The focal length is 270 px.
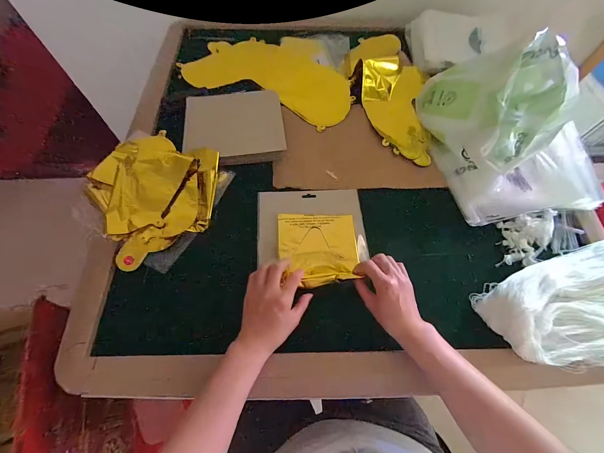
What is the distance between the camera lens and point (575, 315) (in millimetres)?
414

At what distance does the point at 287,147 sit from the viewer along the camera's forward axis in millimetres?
582

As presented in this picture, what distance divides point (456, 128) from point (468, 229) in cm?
21.0

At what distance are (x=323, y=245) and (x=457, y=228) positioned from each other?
0.262 meters

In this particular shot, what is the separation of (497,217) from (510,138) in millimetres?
196

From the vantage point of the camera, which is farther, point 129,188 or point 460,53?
point 460,53

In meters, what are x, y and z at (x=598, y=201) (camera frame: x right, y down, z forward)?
(0.559, -0.047, 0.510)

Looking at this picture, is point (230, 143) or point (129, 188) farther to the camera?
point (230, 143)

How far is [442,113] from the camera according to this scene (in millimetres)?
577

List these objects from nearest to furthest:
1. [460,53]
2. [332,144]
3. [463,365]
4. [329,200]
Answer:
[463,365] → [329,200] → [332,144] → [460,53]

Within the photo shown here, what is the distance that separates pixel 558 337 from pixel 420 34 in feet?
2.484

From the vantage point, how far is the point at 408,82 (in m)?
0.672

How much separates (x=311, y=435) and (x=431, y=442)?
0.200 meters

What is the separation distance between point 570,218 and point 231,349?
660 millimetres

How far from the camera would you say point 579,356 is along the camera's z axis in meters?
0.397

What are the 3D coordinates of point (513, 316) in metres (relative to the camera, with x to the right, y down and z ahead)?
(0.321, 0.136, 0.409)

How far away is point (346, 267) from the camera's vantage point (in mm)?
446

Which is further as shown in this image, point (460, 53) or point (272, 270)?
point (460, 53)

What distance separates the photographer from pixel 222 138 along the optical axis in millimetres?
538

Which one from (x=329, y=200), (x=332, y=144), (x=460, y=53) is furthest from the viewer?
(x=460, y=53)

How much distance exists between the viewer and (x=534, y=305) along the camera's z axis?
0.403 meters

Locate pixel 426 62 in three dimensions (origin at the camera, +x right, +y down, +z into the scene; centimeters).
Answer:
(31.1, -41.1, 67.6)

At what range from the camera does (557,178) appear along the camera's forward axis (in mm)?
541
